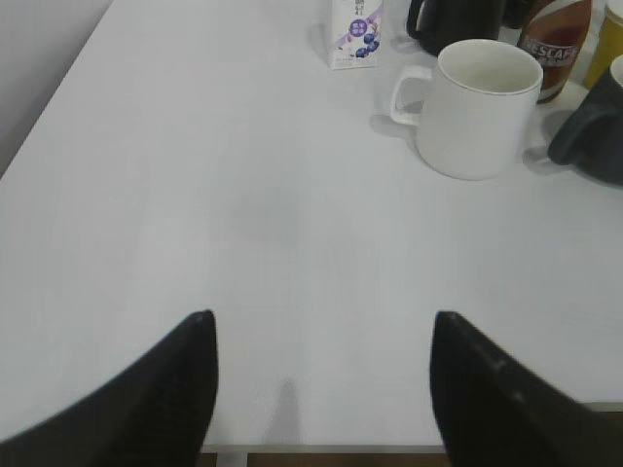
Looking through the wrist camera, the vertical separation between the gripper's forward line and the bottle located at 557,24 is 8.1 cm up.
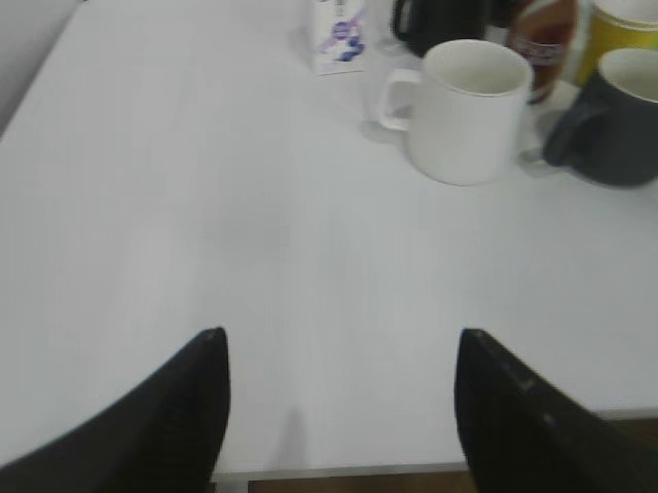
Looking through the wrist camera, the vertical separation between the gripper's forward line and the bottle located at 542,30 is 7.8 cm up.
